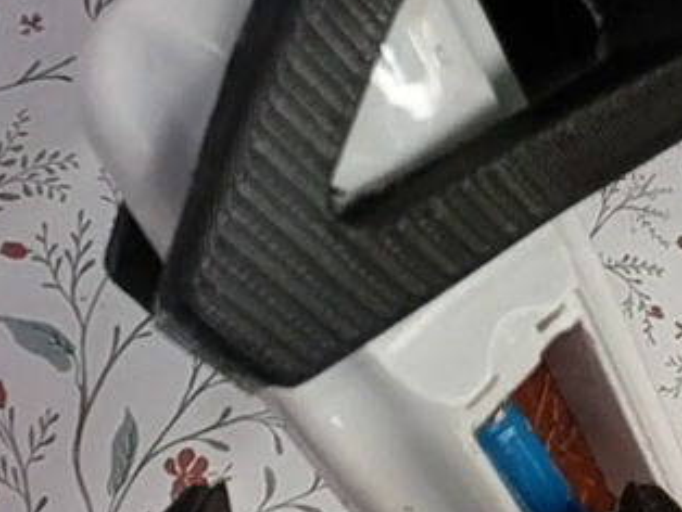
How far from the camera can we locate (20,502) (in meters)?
0.216

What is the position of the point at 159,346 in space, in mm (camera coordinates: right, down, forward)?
(-61, 31, 247)

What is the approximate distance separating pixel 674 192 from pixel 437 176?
12.48 inches

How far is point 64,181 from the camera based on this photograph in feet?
0.834

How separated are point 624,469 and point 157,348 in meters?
0.176

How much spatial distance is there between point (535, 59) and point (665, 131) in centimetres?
2.4

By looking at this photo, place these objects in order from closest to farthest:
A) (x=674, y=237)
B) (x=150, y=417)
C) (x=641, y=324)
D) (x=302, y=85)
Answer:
1. (x=302, y=85)
2. (x=150, y=417)
3. (x=641, y=324)
4. (x=674, y=237)

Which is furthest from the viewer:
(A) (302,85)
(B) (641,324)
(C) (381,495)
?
(B) (641,324)

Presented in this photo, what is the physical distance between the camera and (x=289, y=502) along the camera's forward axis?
0.797ft

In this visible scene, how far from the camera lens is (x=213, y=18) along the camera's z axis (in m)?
0.064

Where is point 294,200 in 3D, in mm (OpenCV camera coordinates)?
(-4, -5, 61)

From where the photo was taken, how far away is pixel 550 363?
0.098m

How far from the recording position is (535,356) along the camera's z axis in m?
0.087

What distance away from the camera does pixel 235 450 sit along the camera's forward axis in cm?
24.4

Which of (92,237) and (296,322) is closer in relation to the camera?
(296,322)

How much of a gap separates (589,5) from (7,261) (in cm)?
21.6

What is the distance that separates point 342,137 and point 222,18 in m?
0.016

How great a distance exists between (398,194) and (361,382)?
0.068ft

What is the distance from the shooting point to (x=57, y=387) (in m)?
0.232

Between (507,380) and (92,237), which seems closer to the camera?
(507,380)

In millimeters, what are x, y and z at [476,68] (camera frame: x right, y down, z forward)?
(15, -20, 77)

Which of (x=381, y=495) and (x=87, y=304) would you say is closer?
(x=381, y=495)

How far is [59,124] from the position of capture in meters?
0.260
